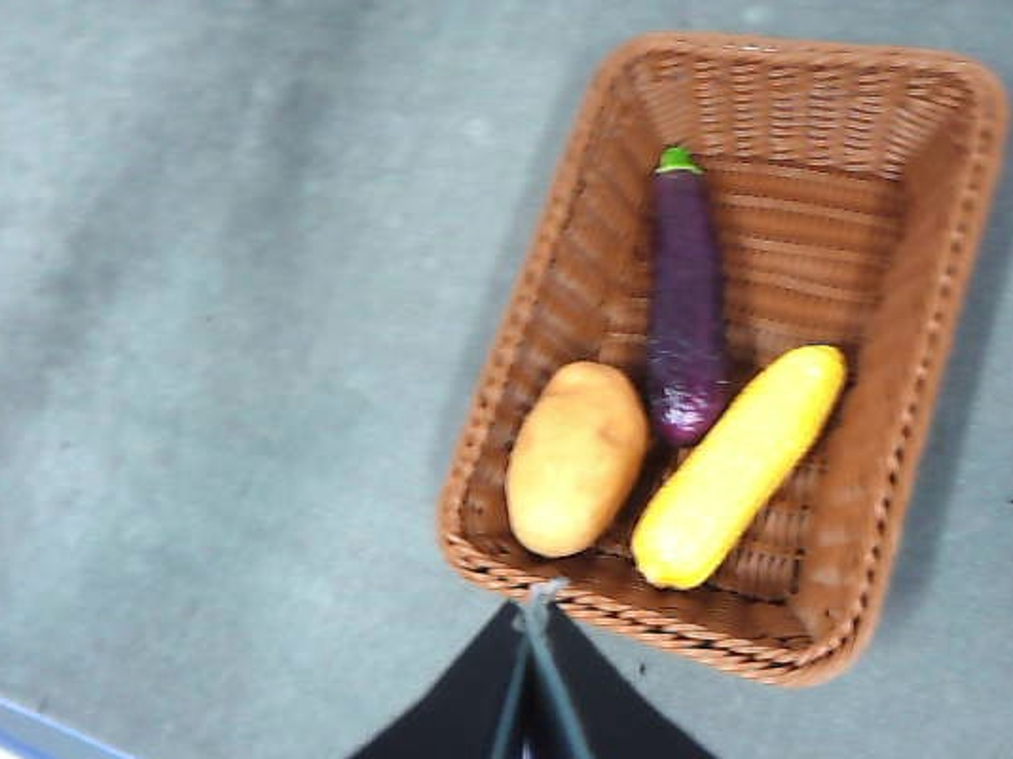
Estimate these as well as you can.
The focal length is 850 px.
Find the distance between the purple eggplant near x=685, y=306 and the camera. Use cm. Answer in JSON.
Answer: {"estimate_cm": 40.3}
Edge to edge, how wide is the bumpy yellow vegetable near x=738, y=467 in cm? Answer in JSON.
Answer: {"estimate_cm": 4.0}
Quick check: width of the purple eggplant near x=685, y=306 in cm? Answer in JSON.
Answer: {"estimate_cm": 3.5}
longest dimension the bumpy yellow vegetable near x=738, y=467
Use cm. Answer in JSON.
Answer: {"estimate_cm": 13.4}
